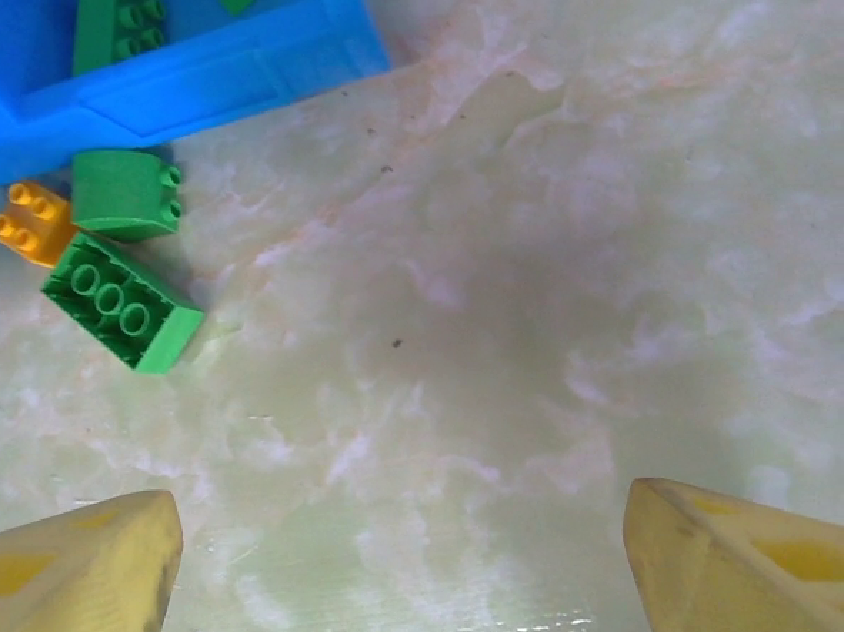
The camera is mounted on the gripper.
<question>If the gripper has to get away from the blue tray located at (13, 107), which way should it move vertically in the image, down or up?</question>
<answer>Down.</answer>
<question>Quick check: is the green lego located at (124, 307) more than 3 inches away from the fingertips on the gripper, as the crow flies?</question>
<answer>Yes.</answer>
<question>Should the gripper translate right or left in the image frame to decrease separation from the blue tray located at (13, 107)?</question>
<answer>Left.</answer>
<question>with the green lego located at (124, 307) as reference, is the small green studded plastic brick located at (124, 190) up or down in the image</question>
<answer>Up.</answer>
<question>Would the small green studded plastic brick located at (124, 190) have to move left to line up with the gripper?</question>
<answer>No.</answer>
